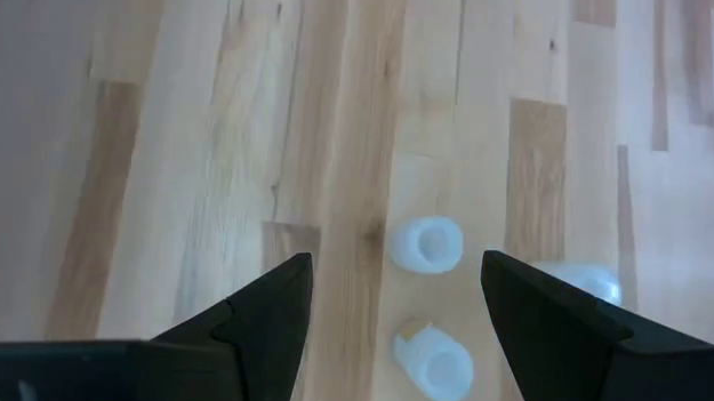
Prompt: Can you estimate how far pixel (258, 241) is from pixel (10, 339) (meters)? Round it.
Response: 0.16

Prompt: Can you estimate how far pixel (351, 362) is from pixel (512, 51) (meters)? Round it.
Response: 0.26

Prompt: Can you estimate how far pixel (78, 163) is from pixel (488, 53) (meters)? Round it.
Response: 0.31

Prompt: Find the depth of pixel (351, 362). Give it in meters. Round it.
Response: 0.24

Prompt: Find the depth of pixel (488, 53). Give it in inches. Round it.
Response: 11

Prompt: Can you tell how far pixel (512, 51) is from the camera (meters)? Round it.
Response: 0.29

